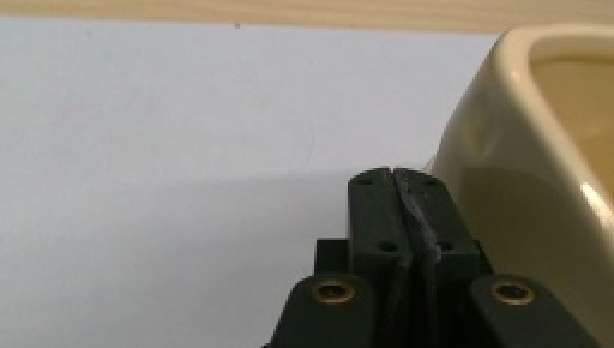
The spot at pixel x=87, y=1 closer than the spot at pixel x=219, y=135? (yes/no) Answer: no
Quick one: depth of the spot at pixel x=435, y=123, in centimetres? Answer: Relative to the camera, the spot at pixel x=435, y=123 sits at a depth of 23.8 centimetres.
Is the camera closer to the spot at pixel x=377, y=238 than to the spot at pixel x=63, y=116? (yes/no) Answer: yes
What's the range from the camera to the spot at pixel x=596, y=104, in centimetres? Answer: The scene depth at the spot at pixel x=596, y=104 is 11.9 centimetres.
